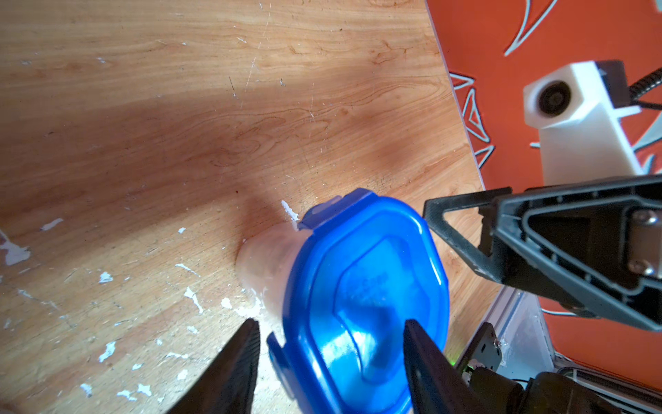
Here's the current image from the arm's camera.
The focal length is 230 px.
left/right shift for the blue lid @ (366, 281) (inches; positive means left):
-0.5
TCP to the blue lid @ (366, 281) along tool axis (inches):
0.3
